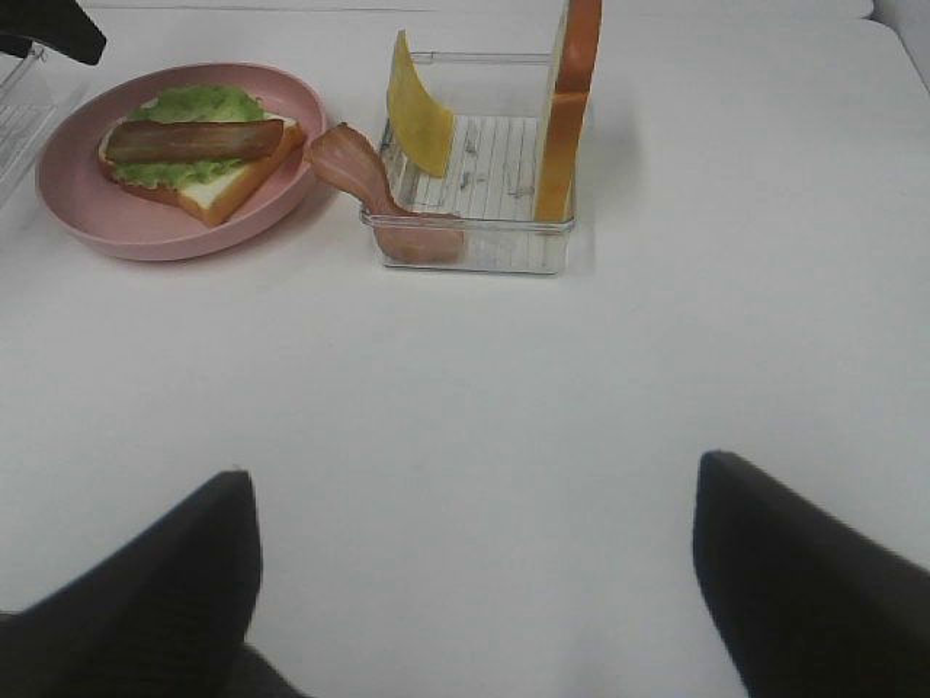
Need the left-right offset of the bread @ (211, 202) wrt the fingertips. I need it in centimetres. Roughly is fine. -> Left by 16 centimetres.
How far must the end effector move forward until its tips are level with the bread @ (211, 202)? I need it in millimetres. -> 392 millimetres.
